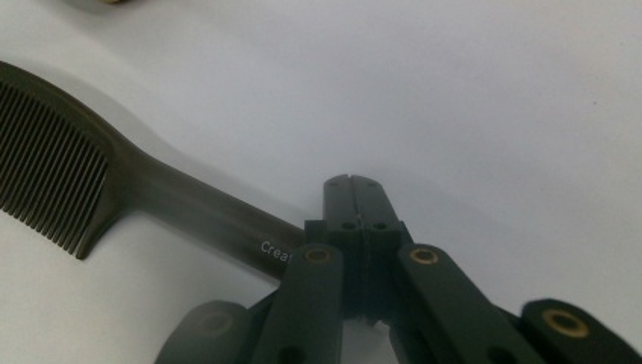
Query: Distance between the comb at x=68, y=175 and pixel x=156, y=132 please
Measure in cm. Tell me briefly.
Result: About 4 centimetres.
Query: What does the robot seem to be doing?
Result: It seems to be moving its gripper near the handle of a dark comb, perhaps to pick it up.
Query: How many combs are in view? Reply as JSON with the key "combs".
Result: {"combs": 1}
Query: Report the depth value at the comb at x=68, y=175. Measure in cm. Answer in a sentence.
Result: I'd say 10 centimetres.
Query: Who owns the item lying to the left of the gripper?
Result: The photo can't tell me who owns it.
